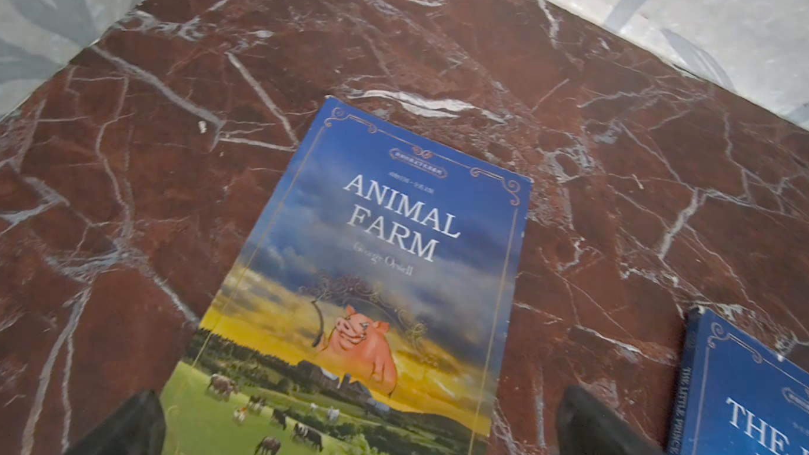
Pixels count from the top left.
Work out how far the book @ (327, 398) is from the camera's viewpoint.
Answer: 19cm
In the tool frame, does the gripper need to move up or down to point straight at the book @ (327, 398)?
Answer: down
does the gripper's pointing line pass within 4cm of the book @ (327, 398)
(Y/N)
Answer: N
